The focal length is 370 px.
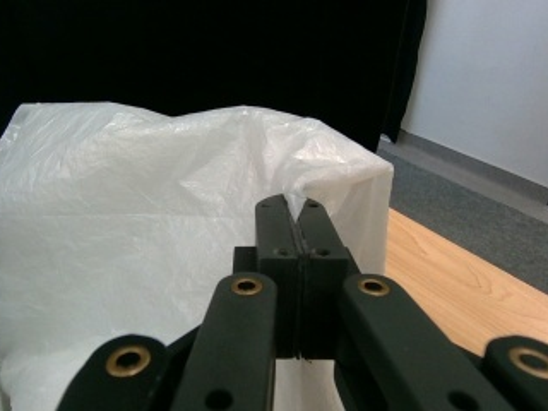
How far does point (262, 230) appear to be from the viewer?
0.303 feet

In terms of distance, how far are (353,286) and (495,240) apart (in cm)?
156.6

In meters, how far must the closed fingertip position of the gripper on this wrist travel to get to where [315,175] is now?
0.024

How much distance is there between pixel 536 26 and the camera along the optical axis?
1.368 meters

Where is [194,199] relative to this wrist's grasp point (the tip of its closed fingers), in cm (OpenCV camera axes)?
(-3.9, -0.9, 5.6)

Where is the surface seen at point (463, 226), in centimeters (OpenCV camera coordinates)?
(72.9, 8.3, 147.6)

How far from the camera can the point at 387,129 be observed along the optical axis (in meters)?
1.956

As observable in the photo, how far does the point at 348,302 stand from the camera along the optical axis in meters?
0.069

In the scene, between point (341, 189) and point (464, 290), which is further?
point (464, 290)

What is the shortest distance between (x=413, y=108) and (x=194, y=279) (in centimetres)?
190.8

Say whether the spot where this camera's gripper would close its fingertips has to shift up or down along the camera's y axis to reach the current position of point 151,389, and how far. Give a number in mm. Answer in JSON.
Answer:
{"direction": "down", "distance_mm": 18}

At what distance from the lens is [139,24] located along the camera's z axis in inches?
42.68

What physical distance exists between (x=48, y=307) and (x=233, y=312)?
0.434 feet

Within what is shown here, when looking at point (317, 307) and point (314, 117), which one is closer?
point (317, 307)

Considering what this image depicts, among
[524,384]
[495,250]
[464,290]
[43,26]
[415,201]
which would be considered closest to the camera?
[524,384]

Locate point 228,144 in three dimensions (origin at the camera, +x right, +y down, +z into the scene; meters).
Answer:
(-0.021, -0.028, 0.173)

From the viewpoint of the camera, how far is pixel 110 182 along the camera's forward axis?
0.552ft

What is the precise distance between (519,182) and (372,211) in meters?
1.780

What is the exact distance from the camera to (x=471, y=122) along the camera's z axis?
1673 mm

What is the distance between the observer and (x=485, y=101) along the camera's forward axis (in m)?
1.596

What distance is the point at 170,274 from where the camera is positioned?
6.22 inches

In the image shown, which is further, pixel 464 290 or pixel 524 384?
pixel 464 290

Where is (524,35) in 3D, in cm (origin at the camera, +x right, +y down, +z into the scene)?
(91.5, -62.4, 140.3)

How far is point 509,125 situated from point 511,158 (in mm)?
141

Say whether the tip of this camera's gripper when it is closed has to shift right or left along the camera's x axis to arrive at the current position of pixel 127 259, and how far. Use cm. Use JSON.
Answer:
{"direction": "left", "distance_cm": 6.8}

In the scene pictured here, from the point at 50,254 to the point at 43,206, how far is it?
2.2 centimetres

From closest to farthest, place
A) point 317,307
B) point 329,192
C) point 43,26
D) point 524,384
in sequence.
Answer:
point 524,384 < point 317,307 < point 329,192 < point 43,26
